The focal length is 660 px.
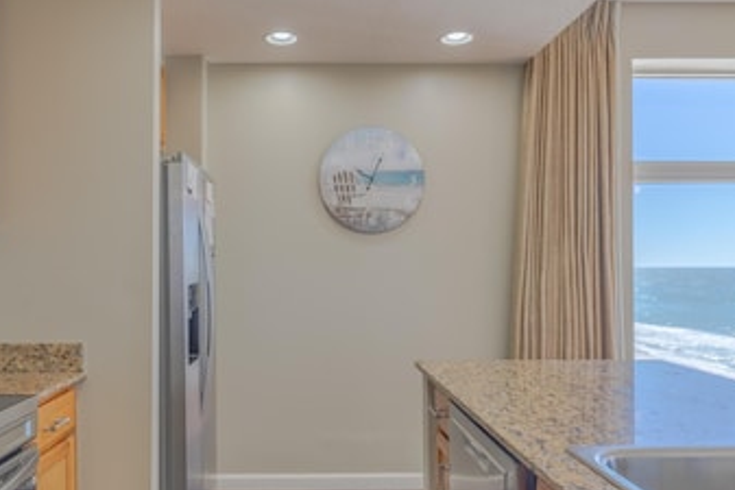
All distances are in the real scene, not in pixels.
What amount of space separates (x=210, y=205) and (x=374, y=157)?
1.09m

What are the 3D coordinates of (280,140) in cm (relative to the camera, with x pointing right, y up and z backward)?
(-51, 60, -384)

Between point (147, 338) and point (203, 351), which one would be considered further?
point (203, 351)

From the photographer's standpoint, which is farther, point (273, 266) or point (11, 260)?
point (273, 266)

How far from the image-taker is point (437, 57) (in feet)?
12.4

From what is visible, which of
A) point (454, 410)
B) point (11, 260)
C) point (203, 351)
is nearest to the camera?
point (454, 410)

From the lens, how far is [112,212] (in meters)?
2.40

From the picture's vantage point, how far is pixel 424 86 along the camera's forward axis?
12.9 feet

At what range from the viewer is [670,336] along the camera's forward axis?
3.98m

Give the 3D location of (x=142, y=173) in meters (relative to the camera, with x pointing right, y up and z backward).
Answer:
(-0.84, 0.26, -2.42)

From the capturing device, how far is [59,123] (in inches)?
94.6

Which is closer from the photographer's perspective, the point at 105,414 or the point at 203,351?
the point at 105,414

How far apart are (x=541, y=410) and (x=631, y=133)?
2.55m

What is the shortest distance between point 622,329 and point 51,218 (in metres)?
2.99

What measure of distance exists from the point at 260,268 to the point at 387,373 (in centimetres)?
96

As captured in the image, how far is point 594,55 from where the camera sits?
373 centimetres

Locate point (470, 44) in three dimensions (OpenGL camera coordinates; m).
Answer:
(0.53, 1.04, -3.59)

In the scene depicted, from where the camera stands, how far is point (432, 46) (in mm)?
3609

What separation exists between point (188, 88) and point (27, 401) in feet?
7.79

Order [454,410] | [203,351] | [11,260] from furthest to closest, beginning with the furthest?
[203,351], [11,260], [454,410]

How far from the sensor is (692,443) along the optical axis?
1.38 meters

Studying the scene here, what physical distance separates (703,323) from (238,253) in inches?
110

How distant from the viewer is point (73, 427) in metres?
2.25
